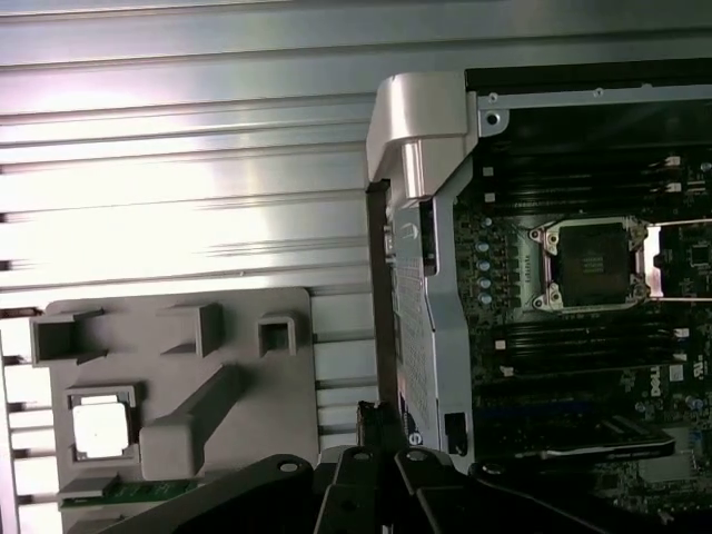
[INFO] the grey holder plate near (179, 368) distance to camera: 36.3 centimeters
[INFO] camera-to-pixel (411, 116) distance: 20.1 centimeters
[INFO] depth of the cpu near (101, 427): 34.9 centimeters
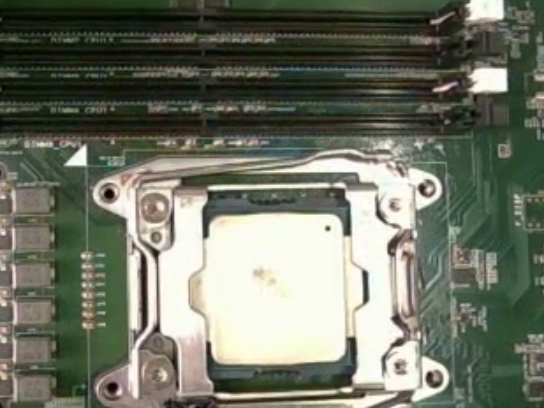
[INFO] pixel (196, 354) distance to camera: 19.6 centimeters
[INFO] camera-to-metal-framed socket near (148, 292) distance: 19.5 centimeters
[INFO] depth of pixel (46, 352): 18.6 centimeters
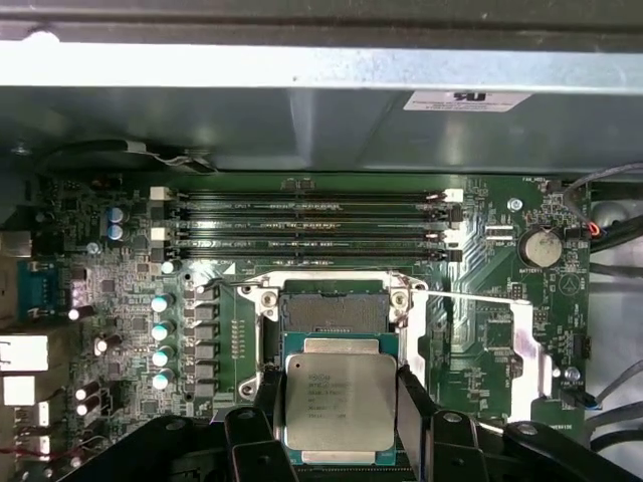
[INFO] the thin socket lever near (472, 297) distance to camera: 21.9 centimeters
[INFO] camera-to-case wall near (302, 121) distance: 13.1 centimeters
[INFO] depth of the open socket near (334, 308): 21.6 centimeters
